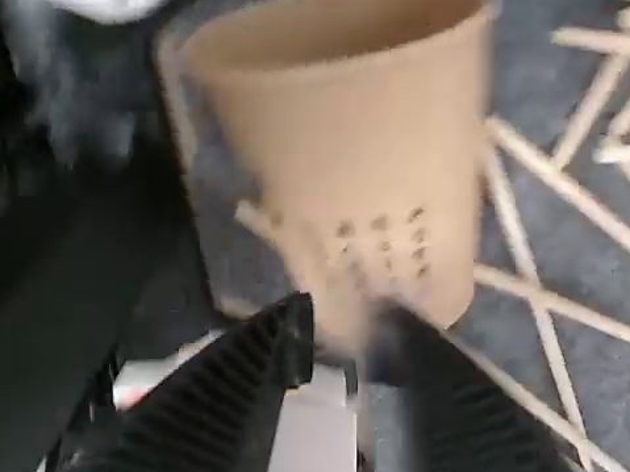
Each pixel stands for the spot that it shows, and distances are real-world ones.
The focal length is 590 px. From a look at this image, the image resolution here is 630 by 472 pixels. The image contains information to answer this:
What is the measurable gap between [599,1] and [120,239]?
15.6cm

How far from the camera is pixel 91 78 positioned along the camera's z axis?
190 millimetres

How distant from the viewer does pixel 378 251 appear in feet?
0.477

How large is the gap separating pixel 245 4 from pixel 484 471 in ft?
0.475

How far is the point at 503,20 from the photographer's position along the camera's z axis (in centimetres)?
17.0

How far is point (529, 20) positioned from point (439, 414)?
0.413ft

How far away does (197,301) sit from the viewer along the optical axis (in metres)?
0.230

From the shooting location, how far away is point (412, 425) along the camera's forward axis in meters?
0.094

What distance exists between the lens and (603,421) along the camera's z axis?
24.0cm

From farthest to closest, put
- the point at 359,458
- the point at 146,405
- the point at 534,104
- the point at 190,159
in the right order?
the point at 359,458 → the point at 190,159 → the point at 534,104 → the point at 146,405

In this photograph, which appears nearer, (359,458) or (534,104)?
(534,104)

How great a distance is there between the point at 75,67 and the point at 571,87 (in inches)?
6.04

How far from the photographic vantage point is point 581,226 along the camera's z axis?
0.199 meters

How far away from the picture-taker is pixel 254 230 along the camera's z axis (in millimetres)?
213

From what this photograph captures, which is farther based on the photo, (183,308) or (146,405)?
(183,308)

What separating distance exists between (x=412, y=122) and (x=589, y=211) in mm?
103

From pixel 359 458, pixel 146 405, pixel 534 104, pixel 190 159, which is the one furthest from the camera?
pixel 359 458

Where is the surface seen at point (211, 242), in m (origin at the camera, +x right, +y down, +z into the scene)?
(-0.037, 0.002, 0.217)

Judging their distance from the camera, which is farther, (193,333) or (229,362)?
(193,333)

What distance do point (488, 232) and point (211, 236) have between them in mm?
98

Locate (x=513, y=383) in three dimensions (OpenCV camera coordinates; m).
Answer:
(0.079, 0.059, 0.233)

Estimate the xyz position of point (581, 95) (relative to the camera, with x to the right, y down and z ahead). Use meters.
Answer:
(0.083, -0.044, 0.178)

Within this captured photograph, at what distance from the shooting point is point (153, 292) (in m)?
0.230
